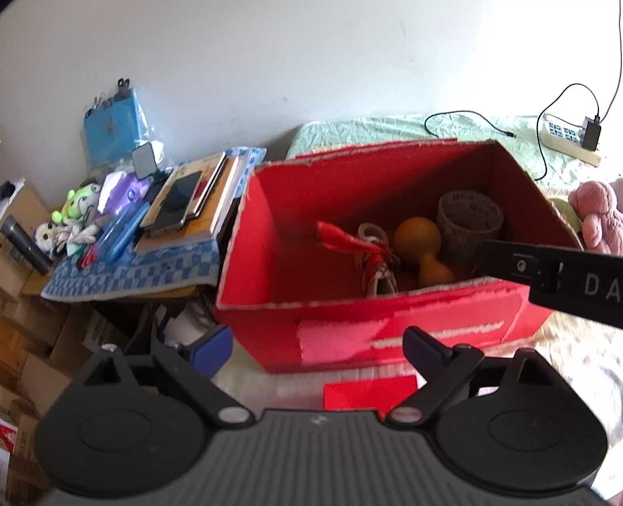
1. Point to the red box.
(x=352, y=334)
